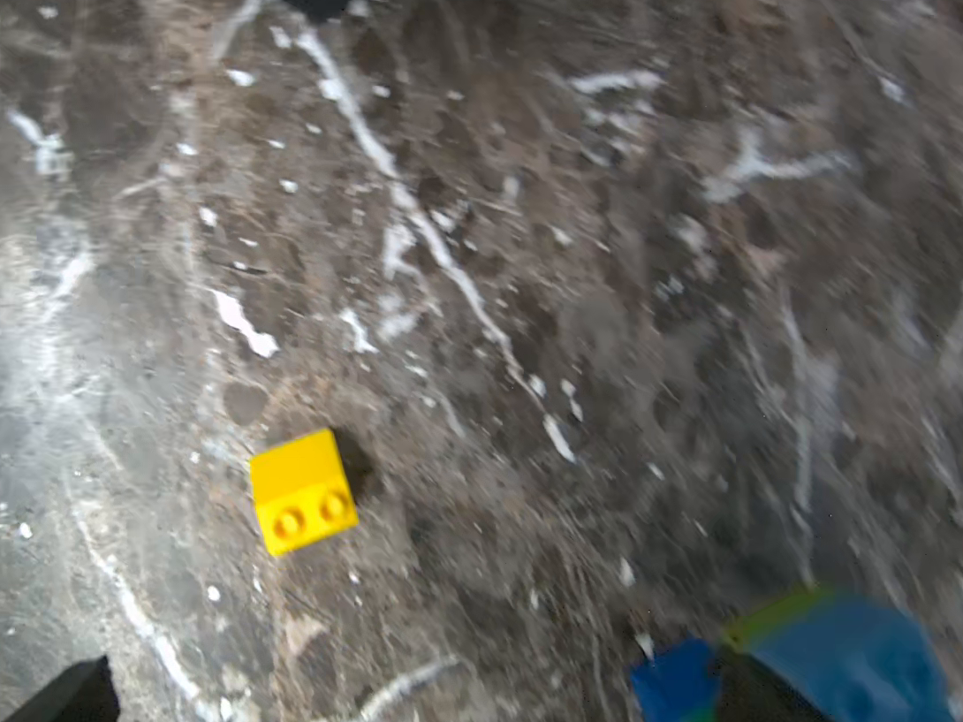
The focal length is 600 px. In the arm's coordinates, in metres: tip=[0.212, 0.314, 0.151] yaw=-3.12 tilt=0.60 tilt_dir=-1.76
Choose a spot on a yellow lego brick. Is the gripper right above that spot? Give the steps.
Yellow lego brick: at (301, 493)
Spot straight below the gripper: (353, 532)
Error right in the picture ≈ -0.021 m
Error up in the picture ≈ 0.017 m
Picture right, in the arm's axes = (cos(yaw), sin(yaw)) = (cos(-3.12), sin(-3.12)) = (-1.000, -0.022)
Picture up, in the arm's axes = (-sin(yaw), cos(yaw)) = (0.022, -1.000)
Move = error right × picture right + error up × picture up = -0.021 × (-1.000, -0.022) + 0.017 × (0.022, -1.000) = (0.021, -0.017) m
New position = tip + move = (0.212, 0.314) + (0.021, -0.017) = (0.233, 0.297) m
Distance to move = √(0.021² + (-0.017)²) = 0.027 m
Lined up (within 0.02 m)? 0.027 ≥ 0.02, so no
